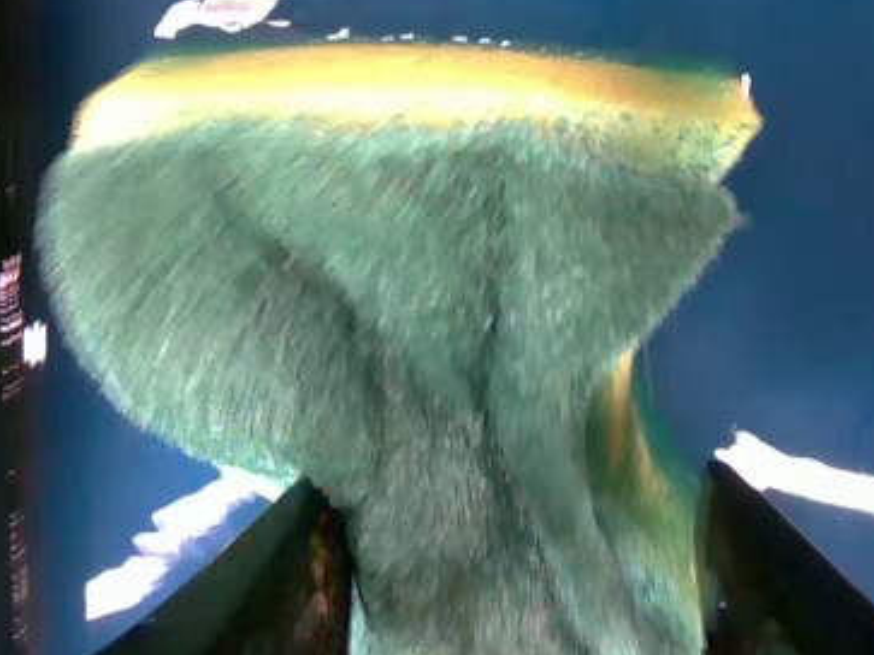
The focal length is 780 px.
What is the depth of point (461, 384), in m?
0.09
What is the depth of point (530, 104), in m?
0.08
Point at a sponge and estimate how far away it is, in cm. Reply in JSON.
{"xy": [376, 234], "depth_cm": 8.1}
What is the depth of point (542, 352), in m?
0.09
